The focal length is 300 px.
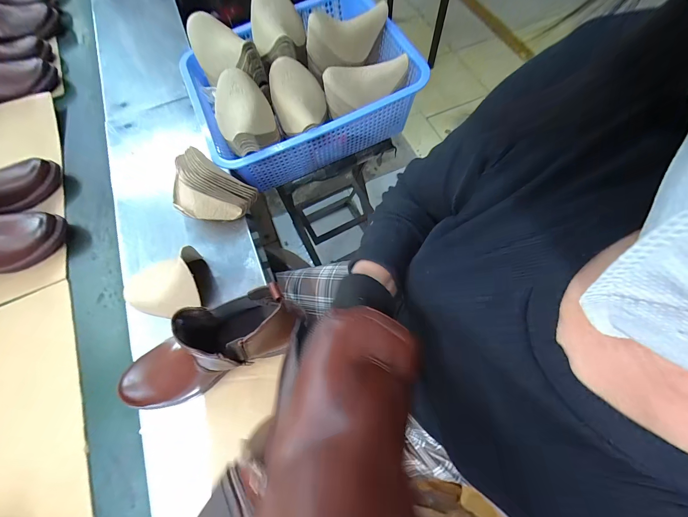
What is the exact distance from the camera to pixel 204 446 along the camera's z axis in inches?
16.41

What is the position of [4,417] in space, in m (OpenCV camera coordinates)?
(-0.533, 0.249, 0.469)

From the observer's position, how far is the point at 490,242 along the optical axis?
20.5cm

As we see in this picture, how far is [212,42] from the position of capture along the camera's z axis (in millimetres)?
578

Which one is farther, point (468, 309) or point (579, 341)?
point (468, 309)

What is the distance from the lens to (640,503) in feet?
0.49

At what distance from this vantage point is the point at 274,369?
1.486ft

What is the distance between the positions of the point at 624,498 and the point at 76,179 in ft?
3.15

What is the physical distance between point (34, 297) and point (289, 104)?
0.58 m

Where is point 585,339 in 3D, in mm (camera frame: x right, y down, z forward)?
(134, 45, 166)

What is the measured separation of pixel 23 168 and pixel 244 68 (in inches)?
19.24

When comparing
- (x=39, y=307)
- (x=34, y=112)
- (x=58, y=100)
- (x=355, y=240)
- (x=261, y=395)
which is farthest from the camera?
(x=355, y=240)

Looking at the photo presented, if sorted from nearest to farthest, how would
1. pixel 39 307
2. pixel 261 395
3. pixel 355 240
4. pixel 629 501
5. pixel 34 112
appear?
pixel 629 501, pixel 261 395, pixel 39 307, pixel 34 112, pixel 355 240

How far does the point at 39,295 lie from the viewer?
542 millimetres

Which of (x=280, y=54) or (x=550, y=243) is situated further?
(x=280, y=54)

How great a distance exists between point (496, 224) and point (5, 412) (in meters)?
0.74

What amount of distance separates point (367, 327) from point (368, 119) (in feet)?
1.60

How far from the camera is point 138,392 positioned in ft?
1.31

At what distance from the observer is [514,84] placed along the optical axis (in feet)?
0.70

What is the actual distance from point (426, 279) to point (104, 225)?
64.2 centimetres

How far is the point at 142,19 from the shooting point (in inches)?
38.95

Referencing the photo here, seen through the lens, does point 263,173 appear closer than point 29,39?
Yes

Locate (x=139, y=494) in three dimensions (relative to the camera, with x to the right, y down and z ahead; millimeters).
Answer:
(-290, 335, 423)
